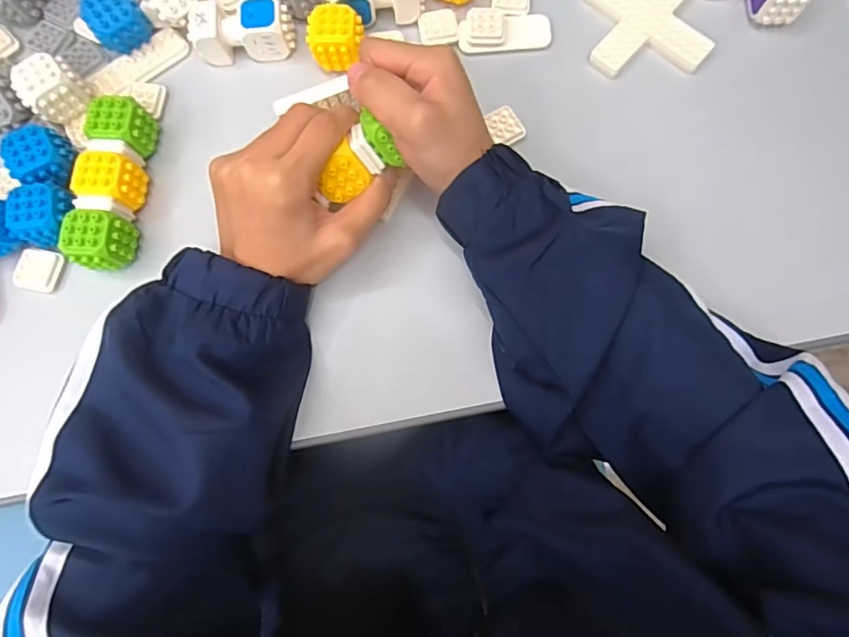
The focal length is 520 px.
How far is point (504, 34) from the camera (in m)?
0.371
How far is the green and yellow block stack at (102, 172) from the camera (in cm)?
34.8
